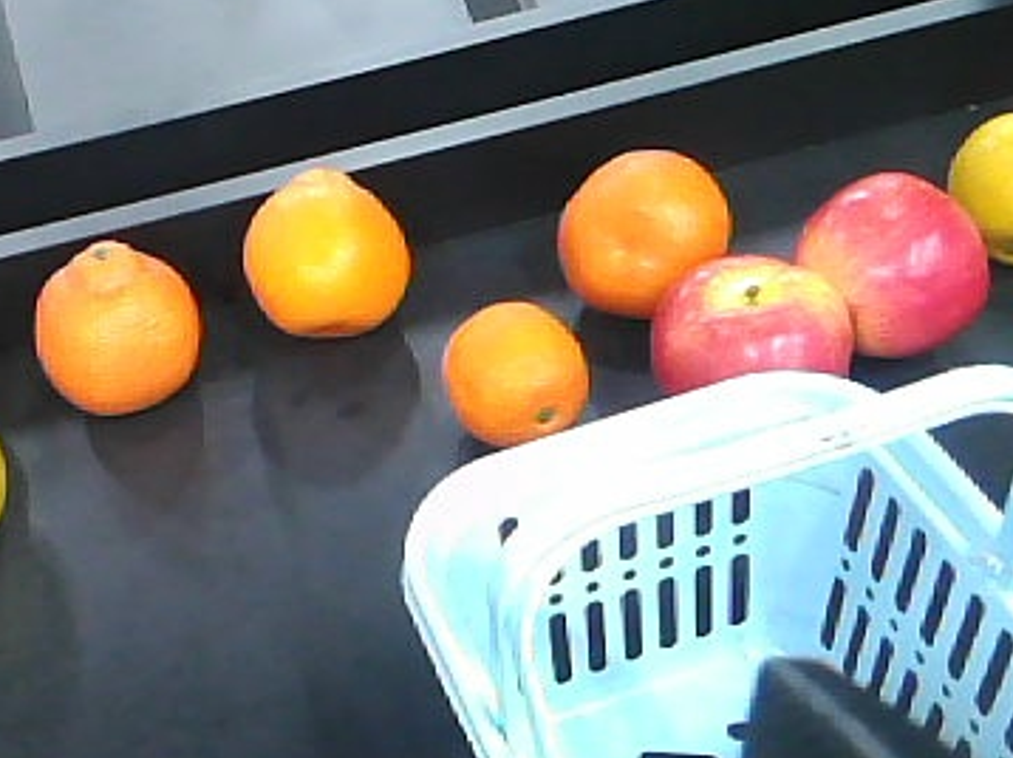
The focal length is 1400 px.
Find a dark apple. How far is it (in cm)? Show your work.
Location: (737, 315)
Endpoints: (651, 329), (848, 308)
Size in the image = √((848 - 651)² + (329 - 308)²) = 198 px
Real size ≈ 9.1 cm
Distance = focal length · real size / size in the image = 1400 · 9.1 / 198 = 64.3 cm
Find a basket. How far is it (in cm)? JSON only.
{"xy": [609, 569], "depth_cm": 56.7}
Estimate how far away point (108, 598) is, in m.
0.70
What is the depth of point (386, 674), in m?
0.65
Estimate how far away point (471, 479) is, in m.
0.52
